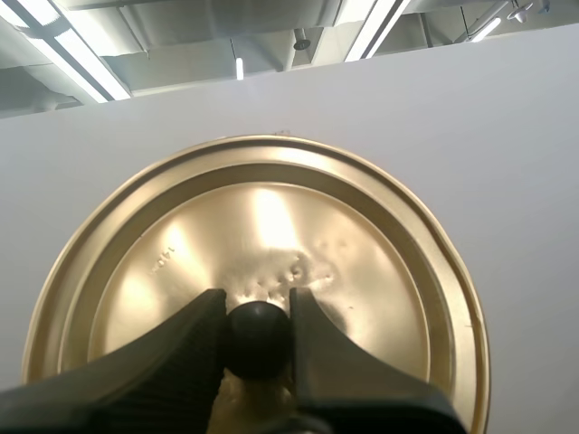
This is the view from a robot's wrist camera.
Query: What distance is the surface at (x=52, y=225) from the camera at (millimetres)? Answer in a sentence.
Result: The surface at (x=52, y=225) lies at roughly 311 millimetres from the camera.
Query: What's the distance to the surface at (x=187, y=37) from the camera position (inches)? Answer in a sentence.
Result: The range from the camera to the surface at (x=187, y=37) is 101.4 inches.
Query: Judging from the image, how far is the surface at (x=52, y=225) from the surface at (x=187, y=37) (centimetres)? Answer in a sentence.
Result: A straight line from the surface at (x=52, y=225) to the surface at (x=187, y=37) would be 269.0 centimetres long.
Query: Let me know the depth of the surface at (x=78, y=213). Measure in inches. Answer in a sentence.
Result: The distance between the lens and the surface at (x=78, y=213) is 12.4 inches.
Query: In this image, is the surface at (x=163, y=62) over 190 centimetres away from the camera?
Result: yes
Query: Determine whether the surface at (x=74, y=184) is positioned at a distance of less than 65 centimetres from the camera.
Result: yes
